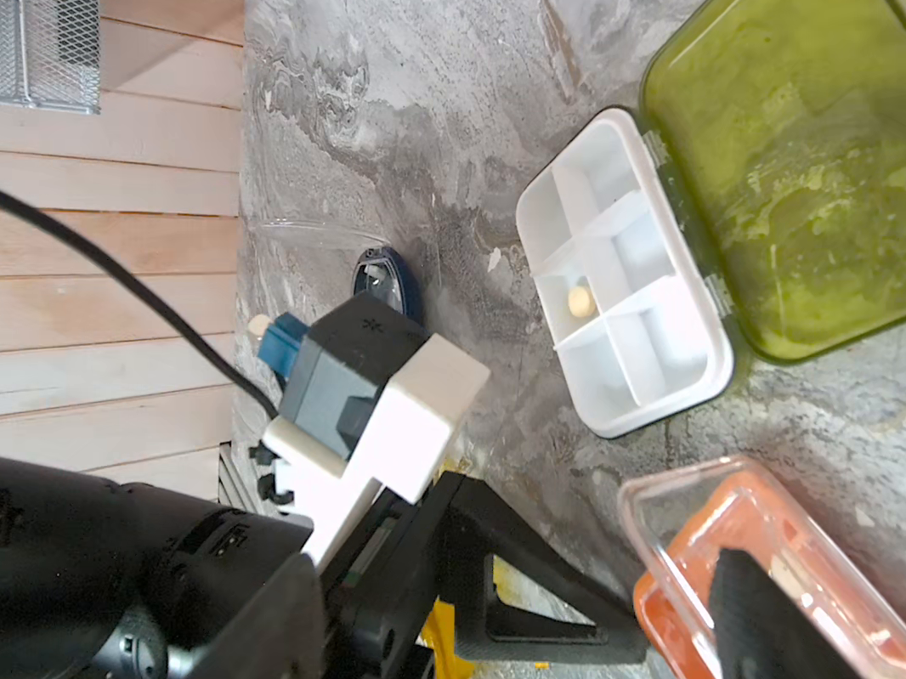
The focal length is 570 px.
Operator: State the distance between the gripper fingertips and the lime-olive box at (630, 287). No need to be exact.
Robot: 106 mm in a straight line.
